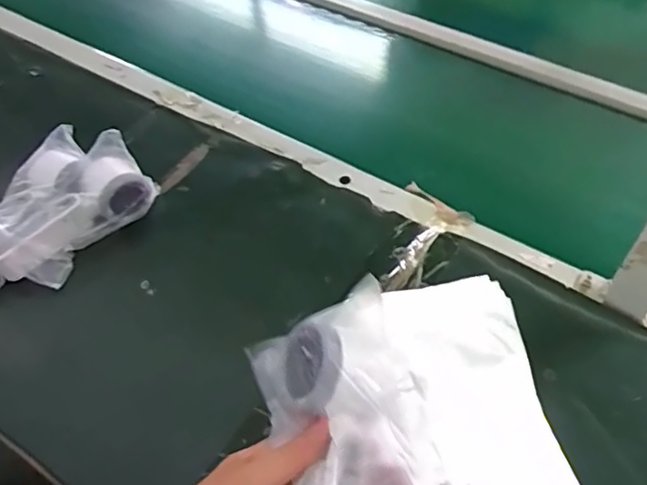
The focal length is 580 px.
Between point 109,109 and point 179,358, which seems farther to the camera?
point 109,109

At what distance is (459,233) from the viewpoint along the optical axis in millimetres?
624

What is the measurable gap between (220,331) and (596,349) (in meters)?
0.358

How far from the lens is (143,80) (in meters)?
0.846

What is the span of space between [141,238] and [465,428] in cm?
40.0

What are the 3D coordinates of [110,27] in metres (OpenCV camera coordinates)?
(-0.537, -0.543, 1.488)

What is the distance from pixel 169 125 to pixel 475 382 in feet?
1.695

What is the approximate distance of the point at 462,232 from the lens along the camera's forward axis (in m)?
0.627

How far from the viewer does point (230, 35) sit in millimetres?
1514

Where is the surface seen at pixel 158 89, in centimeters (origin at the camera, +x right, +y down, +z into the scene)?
(-23.0, -21.4, 82.2)

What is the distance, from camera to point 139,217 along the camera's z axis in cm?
65.7

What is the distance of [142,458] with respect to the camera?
0.535 meters

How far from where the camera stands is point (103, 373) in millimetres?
560

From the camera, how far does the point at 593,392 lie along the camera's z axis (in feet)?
1.635

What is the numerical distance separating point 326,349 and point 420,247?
11.45 inches

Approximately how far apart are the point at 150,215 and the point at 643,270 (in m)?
0.509

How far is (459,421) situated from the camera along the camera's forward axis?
44.1cm

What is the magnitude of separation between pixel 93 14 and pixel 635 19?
122.4 cm

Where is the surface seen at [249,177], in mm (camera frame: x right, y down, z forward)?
(-87, -77, 690)

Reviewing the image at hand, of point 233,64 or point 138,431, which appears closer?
point 138,431

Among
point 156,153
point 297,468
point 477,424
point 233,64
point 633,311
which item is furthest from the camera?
point 233,64

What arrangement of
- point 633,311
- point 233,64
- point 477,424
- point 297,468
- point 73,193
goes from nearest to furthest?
1. point 297,468
2. point 477,424
3. point 633,311
4. point 73,193
5. point 233,64

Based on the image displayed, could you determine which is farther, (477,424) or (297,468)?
(477,424)
